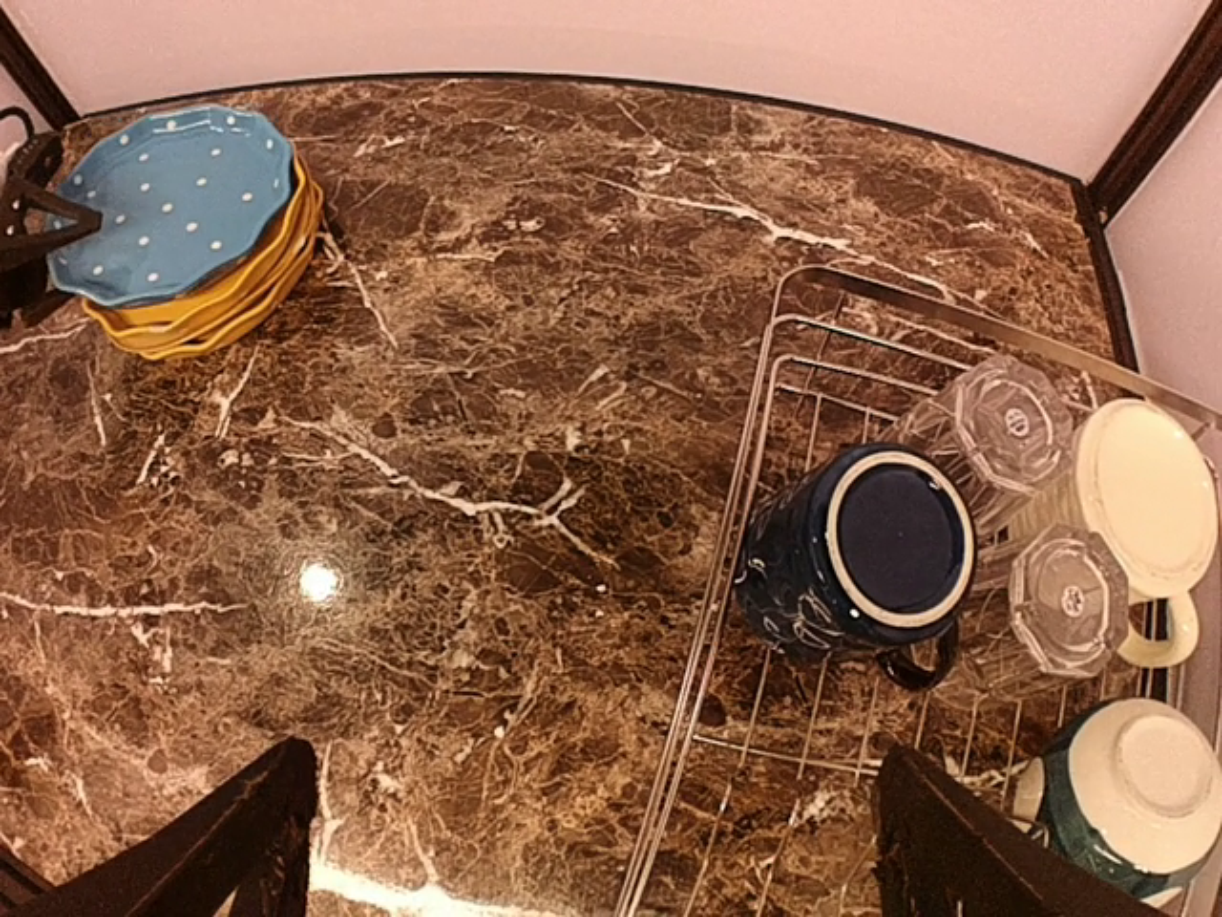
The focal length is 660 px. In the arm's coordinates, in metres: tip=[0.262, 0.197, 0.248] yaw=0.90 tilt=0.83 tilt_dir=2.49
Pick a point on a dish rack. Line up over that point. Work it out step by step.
Dish rack: pixel (764, 411)
Where the gripper would land: (609, 736)
Error right in the image ~ 0.092 m
Error up in the image ~ 0.177 m
Image right, in the arm's axes = (cos(yaw), sin(yaw)) = (cos(0.90), sin(0.90)) = (0.622, 0.783)
Image up, in the arm's axes = (-sin(yaw), cos(yaw)) = (-0.783, 0.622)
Move = error right * image right + error up * image up = 0.092 * (0.622, 0.783) + 0.177 * (-0.783, 0.622) = (-0.081, 0.182) m
Goal = tip + move = (0.262, 0.197) + (-0.081, 0.182) = (0.181, 0.379) m
Distance to move = sqrt((-0.081)**2 + 0.182**2) = 0.199 m
Already lined up (within 0.02 m)? 0.199 >= 0.02, so no
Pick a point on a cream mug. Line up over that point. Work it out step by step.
Cream mug: pixel (1142, 501)
Where the gripper would land: (609, 736)
Error right in the image ~ 0.253 m
Error up in the image ~ 0.081 m
Image right, in the arm's axes = (cos(yaw), sin(yaw)) = (cos(0.90), sin(0.90)) = (0.622, 0.783)
Image up, in the arm's axes = (-sin(yaw), cos(yaw)) = (-0.783, 0.622)
Move = error right * image right + error up * image up = 0.253 * (0.622, 0.783) + 0.081 * (-0.783, 0.622) = (0.094, 0.248) m
Goal = tip + move = (0.262, 0.197) + (0.094, 0.248) = (0.356, 0.445) m
Distance to move = sqrt(0.094**2 + 0.248**2) = 0.265 m
Already lined up (within 0.02 m)? 0.265 >= 0.02, so no
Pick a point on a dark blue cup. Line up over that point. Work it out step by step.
Dark blue cup: pixel (856, 554)
Where the gripper would land: (609, 736)
Error right in the image ~ 0.094 m
Error up in the image ~ 0.065 m
Image right, in the arm's axes = (cos(yaw), sin(yaw)) = (cos(0.90), sin(0.90)) = (0.622, 0.783)
Image up, in the arm's axes = (-sin(yaw), cos(yaw)) = (-0.783, 0.622)
Move = error right * image right + error up * image up = 0.094 * (0.622, 0.783) + 0.065 * (-0.783, 0.622) = (0.008, 0.114) m
Goal = tip + move = (0.262, 0.197) + (0.008, 0.114) = (0.270, 0.311) m
Distance to move = sqrt(0.008**2 + 0.114**2) = 0.114 m
Already lined up (within 0.02 m)? 0.114 >= 0.02, so no
